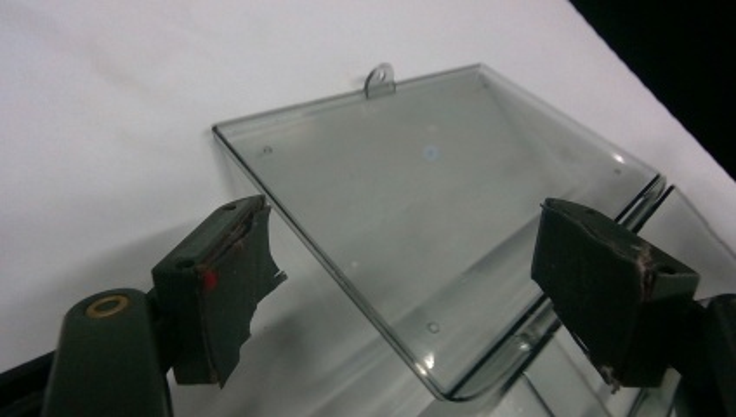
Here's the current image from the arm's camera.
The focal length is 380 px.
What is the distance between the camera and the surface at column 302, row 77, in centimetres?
18.2
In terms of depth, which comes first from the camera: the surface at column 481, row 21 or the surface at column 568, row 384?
surface at column 568, row 384
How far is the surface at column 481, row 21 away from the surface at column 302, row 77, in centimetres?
18.1
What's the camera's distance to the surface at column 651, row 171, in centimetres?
28.8
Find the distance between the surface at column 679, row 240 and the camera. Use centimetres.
25.5
